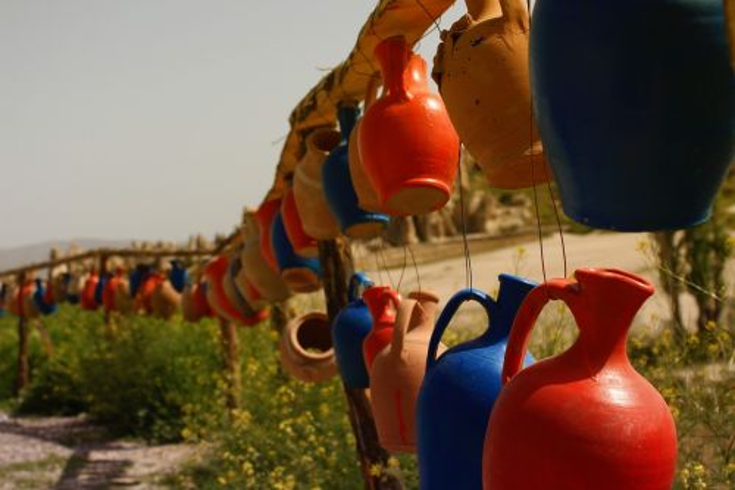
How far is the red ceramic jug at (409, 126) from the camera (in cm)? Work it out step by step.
Edges: (376, 47), (445, 204)
Physical size ≈ 27.7 cm
Apparent size = √((445 - 376)² + (204 - 47)²) = 171 px
Focal length ≈ 820 px
Depth = focal length × physical size / apparent size = 820 × 27.7 / 171 = 132.8 cm
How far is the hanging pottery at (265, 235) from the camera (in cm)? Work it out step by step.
Edges: (277, 198), (274, 271)
Physical size ≈ 24.3 cm
Apparent size = √((277 - 274)² + (271 - 198)²) = 73 px
Depth = focal length × physical size / apparent size = 820 × 24.3 / 73 = 273.0 cm
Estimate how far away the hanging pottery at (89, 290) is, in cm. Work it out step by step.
Edges: (93, 270), (92, 310)
Physical size ≈ 30.3 cm
Apparent size = √((93 - 92)² + (310 - 270)²) = 40 px
Depth = focal length × physical size / apparent size = 820 × 30.3 / 40 = 621.1 cm
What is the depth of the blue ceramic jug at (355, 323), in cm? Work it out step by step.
Edges: (358, 271), (351, 389)
Physical size ≈ 27.7 cm
Apparent size = √((358 - 351)² + (389 - 271)²) = 118 px
Depth = focal length × physical size / apparent size = 820 × 27.7 / 118 = 192.5 cm
